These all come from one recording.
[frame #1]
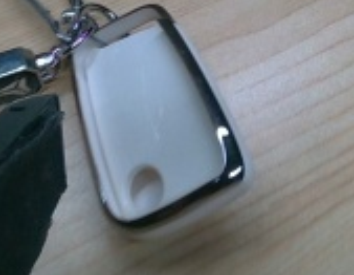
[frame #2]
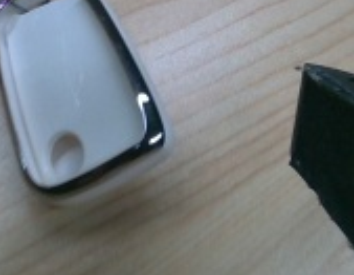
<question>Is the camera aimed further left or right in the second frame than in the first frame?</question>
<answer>right</answer>
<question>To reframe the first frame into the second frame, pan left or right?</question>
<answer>right</answer>
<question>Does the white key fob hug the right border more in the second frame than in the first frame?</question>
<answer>no</answer>
